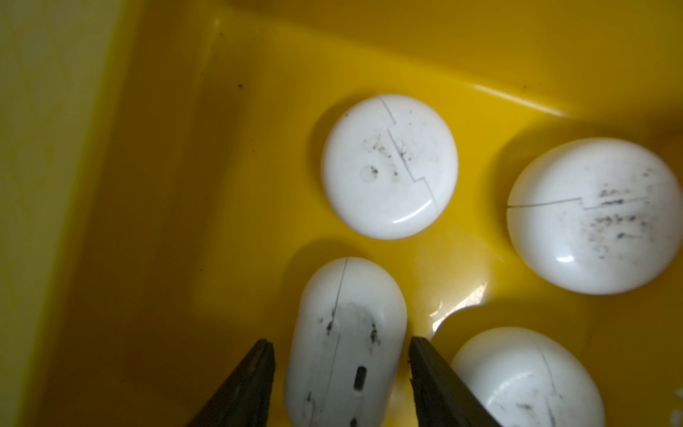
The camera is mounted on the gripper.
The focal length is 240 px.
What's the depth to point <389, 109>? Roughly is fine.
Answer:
0.08 meters
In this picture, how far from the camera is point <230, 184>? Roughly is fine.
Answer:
0.11 meters
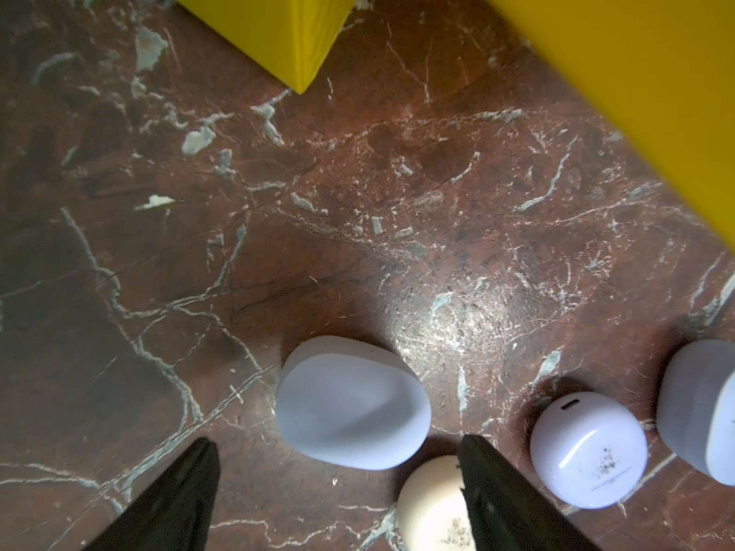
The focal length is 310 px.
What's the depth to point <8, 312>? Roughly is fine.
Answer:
0.10 meters
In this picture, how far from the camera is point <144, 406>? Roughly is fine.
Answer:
0.12 meters
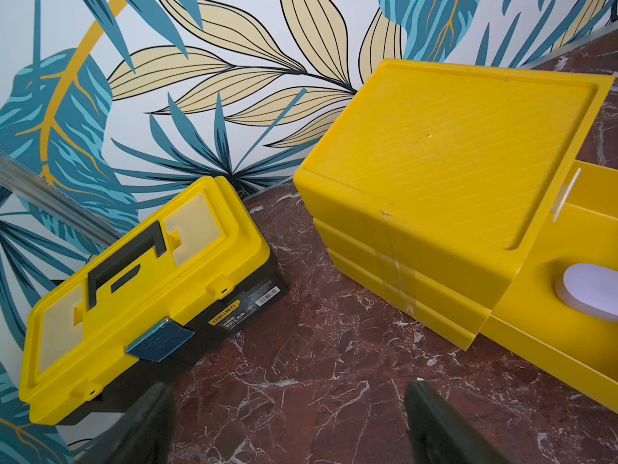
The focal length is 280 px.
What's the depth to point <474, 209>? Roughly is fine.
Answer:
0.22 meters
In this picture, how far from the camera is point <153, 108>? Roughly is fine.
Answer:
0.47 meters
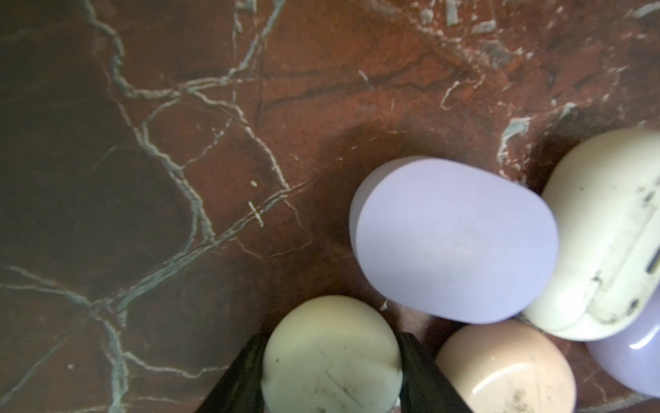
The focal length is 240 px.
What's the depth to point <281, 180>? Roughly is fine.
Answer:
0.09 meters
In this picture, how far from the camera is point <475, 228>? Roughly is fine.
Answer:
0.07 meters
